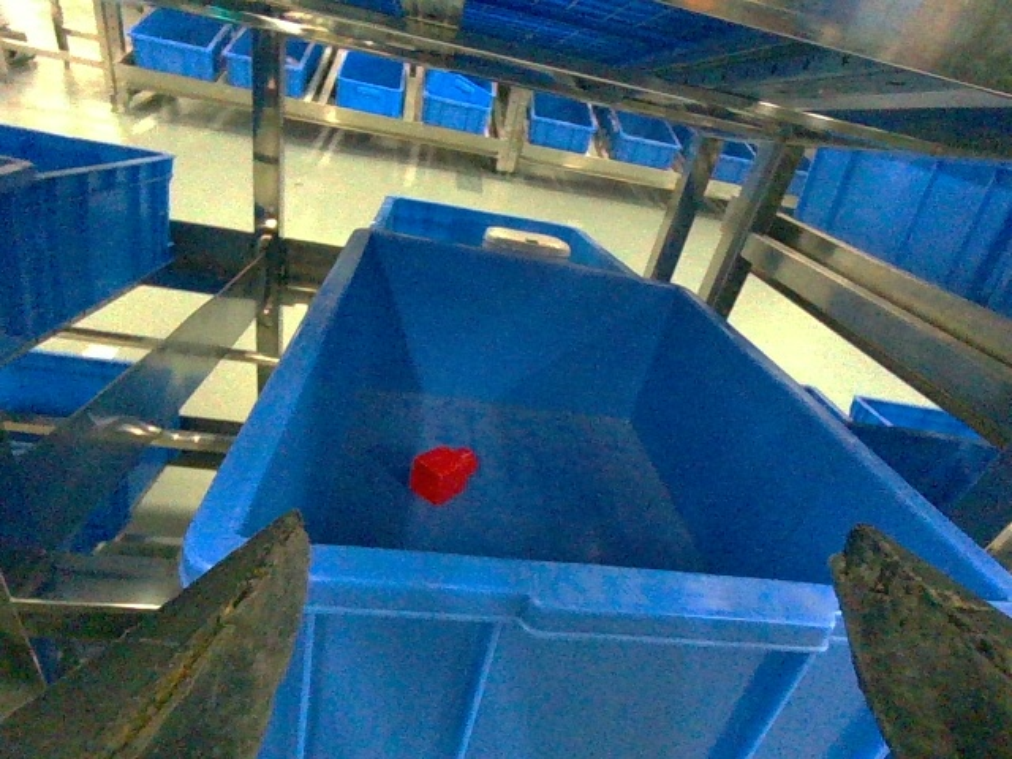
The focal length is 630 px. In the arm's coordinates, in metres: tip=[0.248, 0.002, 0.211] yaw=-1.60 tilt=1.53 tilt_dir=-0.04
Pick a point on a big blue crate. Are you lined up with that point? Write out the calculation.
Big blue crate: pixel (620, 593)
Going straight down, the gripper lands: below the image
Offset right in the image: about 0.047 m
Offset up in the image: about 0.079 m
Image right, in the arm's axes = (cos(yaw), sin(yaw)) = (cos(-1.60), sin(-1.60)) = (-0.029, -1.000)
Image up, in the arm's axes = (-sin(yaw), cos(yaw)) = (1.000, -0.029)
Move = offset right * image right + offset up * image up = 0.047 * (-0.029, -1.000) + 0.079 * (1.000, -0.029) = (0.078, -0.049) m
New position = tip + move = (0.248, 0.002) + (0.078, -0.049) = (0.326, -0.047) m
Length of the move = sqrt(0.078^2 + (-0.049)^2) = 0.092 m
Lined up (within 0.02 m)? 0.092 >= 0.02, so no
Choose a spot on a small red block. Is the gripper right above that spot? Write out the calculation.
Small red block: pixel (440, 470)
Going straight down, the gripper lands: below the image
Offset right in the image: about -0.026 m
Offset up in the image: about 0.333 m
Image right, in the arm's axes = (cos(yaw), sin(yaw)) = (cos(-1.60), sin(-1.60)) = (-0.029, -1.000)
Image up, in the arm's axes = (-sin(yaw), cos(yaw)) = (1.000, -0.029)
Move = offset right * image right + offset up * image up = -0.026 * (-0.029, -1.000) + 0.333 * (1.000, -0.029) = (0.334, 0.016) m
New position = tip + move = (0.248, 0.002) + (0.334, 0.016) = (0.582, 0.018) m
Length of the move = sqrt(0.334^2 + 0.016^2) = 0.334 m
Lined up (within 0.02 m)? 0.334 >= 0.02, so no
